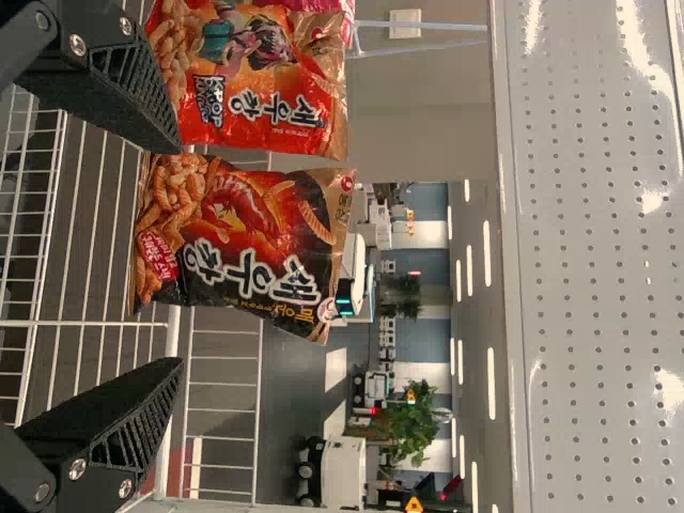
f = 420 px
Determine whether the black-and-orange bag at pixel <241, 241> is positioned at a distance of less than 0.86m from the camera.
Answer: yes
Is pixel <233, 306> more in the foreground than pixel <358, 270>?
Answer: yes
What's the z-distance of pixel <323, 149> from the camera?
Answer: The distance from the camera to pixel <323, 149> is 0.444m.
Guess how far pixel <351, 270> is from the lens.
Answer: The range from the camera to pixel <351, 270> is 3.782m.
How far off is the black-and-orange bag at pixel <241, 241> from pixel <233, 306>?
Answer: The Euclidean distance from pixel <233, 306> to the black-and-orange bag at pixel <241, 241> measures 0.065m.
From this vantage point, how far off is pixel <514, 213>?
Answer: Pixel <514, 213> sits 0.416m from the camera.
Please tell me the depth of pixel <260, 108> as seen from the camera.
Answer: The distance between the lens and pixel <260, 108> is 0.429m.
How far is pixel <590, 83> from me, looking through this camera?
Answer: The camera is separated from pixel <590, 83> by 0.430m.
